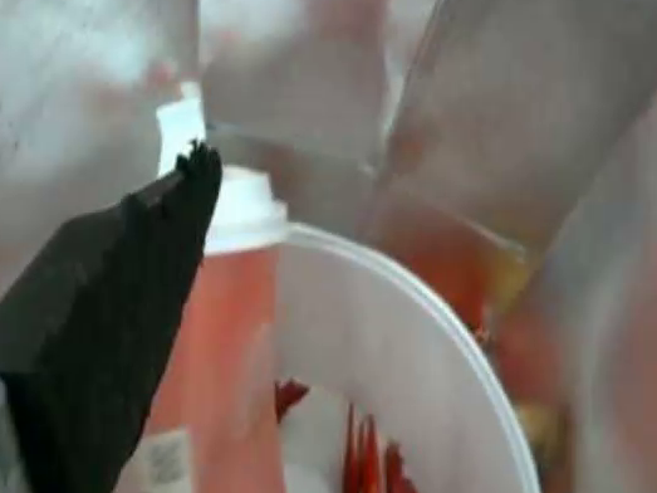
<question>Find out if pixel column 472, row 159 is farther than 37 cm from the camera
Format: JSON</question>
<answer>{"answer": false}</answer>
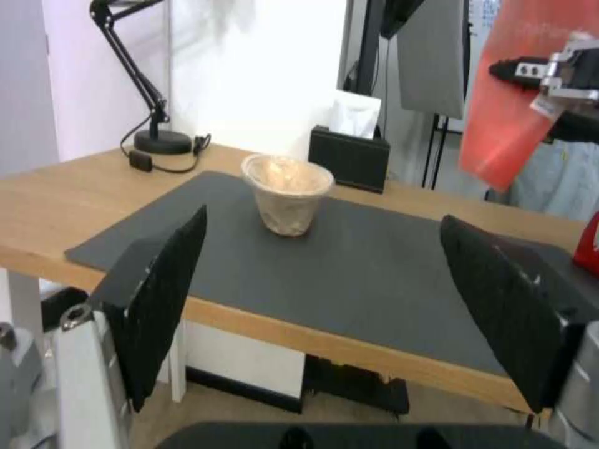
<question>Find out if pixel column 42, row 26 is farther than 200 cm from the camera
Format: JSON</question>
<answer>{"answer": false}</answer>
